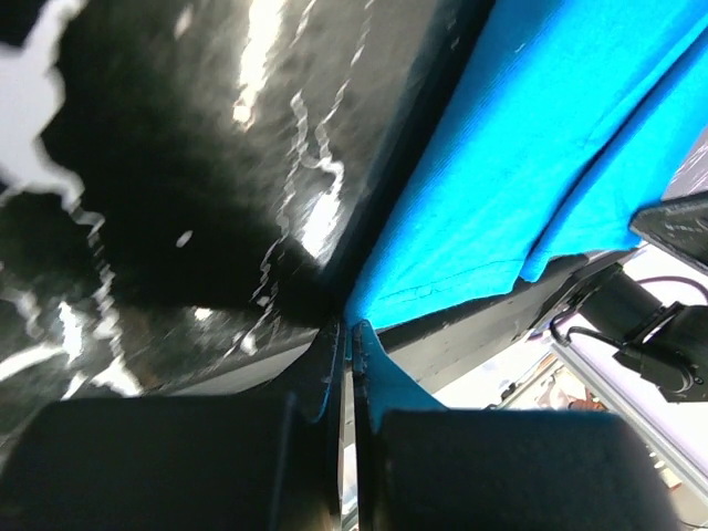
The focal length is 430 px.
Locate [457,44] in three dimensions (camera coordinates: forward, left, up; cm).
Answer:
(9.0, -2.1, 4.7)

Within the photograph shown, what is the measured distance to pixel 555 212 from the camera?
7.77 inches

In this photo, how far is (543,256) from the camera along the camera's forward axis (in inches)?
8.57

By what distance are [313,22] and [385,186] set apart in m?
0.050

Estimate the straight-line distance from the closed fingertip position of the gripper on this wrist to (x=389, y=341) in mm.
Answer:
64

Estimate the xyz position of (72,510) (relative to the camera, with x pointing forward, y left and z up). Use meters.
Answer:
(0.030, 0.020, -0.017)

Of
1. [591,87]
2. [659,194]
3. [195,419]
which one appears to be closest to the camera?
[195,419]

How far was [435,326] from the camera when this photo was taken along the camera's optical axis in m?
0.237

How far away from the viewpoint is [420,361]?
0.260 m

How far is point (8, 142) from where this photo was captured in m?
0.054

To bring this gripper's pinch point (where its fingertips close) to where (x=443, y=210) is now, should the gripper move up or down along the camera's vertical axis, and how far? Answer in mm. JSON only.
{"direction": "up", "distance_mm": 37}

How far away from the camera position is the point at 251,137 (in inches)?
2.98

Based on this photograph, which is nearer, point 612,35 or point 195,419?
point 195,419

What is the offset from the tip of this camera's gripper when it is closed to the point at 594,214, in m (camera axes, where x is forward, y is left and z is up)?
(0.078, -0.129, 0.049)

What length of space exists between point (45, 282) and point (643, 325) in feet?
1.563

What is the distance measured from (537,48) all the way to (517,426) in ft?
0.307

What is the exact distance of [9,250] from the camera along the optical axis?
0.063 meters

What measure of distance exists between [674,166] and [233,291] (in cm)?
25.4

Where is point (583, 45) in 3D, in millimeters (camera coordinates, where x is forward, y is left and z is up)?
(111, -59, 58)

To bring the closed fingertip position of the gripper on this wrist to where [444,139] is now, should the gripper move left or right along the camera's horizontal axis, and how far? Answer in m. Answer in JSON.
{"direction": "right", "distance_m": 0.024}

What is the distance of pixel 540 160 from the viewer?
0.489 feet

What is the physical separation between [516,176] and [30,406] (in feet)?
0.486

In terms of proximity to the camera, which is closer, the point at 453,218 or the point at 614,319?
the point at 453,218

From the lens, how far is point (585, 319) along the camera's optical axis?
1.510 feet

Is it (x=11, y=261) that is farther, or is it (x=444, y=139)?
(x=444, y=139)

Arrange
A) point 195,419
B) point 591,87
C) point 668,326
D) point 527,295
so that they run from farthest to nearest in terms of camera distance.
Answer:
1. point 668,326
2. point 527,295
3. point 591,87
4. point 195,419

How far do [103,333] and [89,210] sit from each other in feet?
0.105
